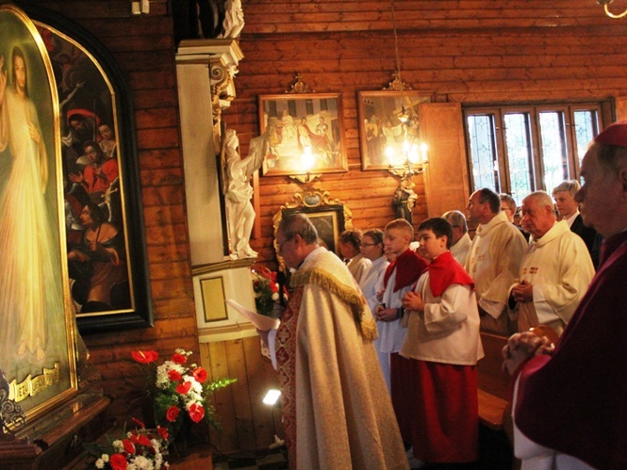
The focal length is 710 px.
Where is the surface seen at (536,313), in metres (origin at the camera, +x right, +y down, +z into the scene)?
(1.61, 0.56, 5.14)

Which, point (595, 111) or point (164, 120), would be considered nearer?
point (164, 120)

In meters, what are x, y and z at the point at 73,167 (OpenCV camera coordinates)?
(-1.86, -0.52, 5.49)

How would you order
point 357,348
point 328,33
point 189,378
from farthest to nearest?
point 328,33, point 189,378, point 357,348

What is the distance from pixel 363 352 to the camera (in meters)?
4.23

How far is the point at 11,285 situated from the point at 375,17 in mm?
9961

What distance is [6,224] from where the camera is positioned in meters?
3.17

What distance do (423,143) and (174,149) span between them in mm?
6746

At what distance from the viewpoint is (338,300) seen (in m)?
4.16

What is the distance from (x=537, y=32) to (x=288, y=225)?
10255 mm

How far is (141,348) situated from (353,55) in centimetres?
793

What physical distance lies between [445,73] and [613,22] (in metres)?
3.52

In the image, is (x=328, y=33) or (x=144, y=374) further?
(x=328, y=33)

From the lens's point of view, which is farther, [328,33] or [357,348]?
[328,33]

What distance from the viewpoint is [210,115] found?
633 cm

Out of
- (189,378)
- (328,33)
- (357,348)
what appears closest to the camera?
(357,348)

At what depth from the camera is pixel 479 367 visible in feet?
20.9

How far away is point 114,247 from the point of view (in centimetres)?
550

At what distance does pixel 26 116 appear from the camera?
142 inches

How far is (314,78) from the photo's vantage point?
39.3 ft

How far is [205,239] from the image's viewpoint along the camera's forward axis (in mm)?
6304

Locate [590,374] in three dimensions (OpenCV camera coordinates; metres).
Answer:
(0.67, 0.34, 1.72)

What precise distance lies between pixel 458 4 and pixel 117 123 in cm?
848
